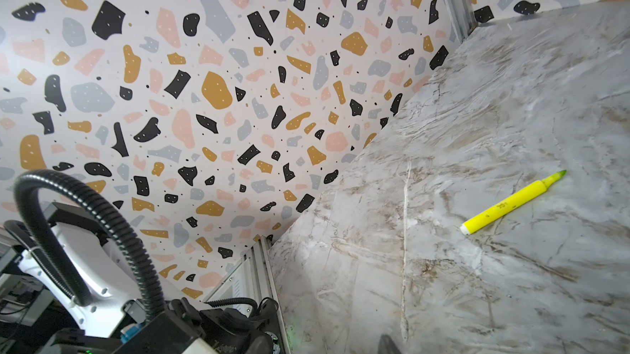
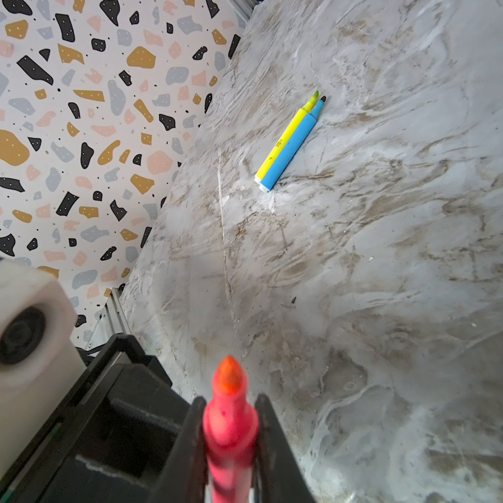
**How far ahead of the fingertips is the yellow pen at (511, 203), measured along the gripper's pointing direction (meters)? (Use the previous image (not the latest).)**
About 0.198 meters, forward only.

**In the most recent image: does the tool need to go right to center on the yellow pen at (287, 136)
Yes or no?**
yes

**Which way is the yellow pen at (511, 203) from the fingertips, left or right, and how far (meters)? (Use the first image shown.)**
It's 0.231 meters to the right.

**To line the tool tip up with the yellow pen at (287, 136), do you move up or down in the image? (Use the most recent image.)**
Should be up.

